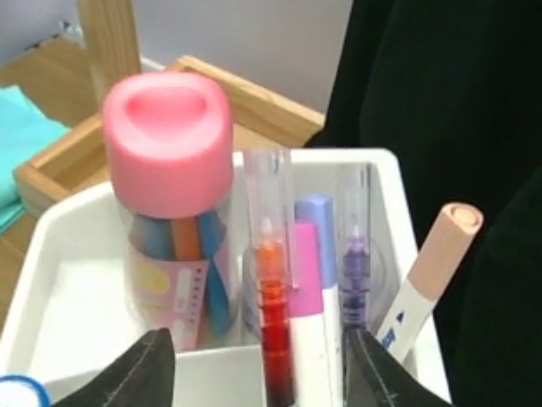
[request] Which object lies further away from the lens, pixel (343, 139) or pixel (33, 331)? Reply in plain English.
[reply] Pixel (343, 139).
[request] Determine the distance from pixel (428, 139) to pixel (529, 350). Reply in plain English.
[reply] Somewhere around 10.6 centimeters.
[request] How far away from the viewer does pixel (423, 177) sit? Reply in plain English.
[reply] Maybe 32.7 centimeters.
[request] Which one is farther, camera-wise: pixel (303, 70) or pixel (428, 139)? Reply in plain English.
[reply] I'd go with pixel (303, 70).
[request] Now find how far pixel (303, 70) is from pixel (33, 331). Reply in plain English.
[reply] Close to 45.7 centimeters.
